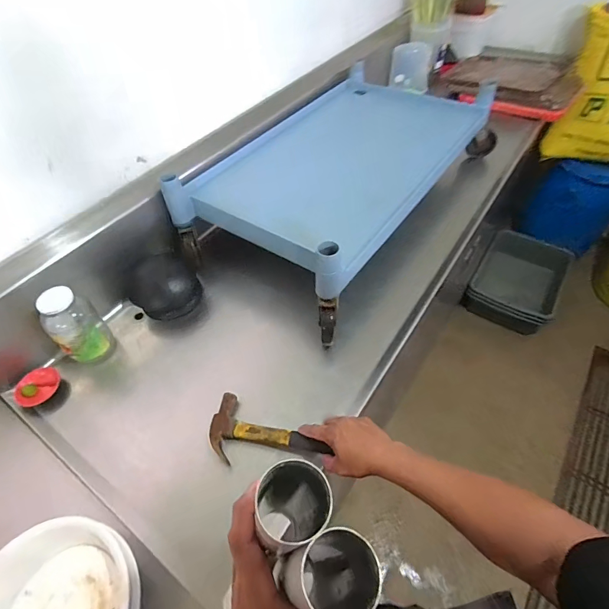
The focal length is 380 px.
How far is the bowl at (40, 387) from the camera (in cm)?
78.6
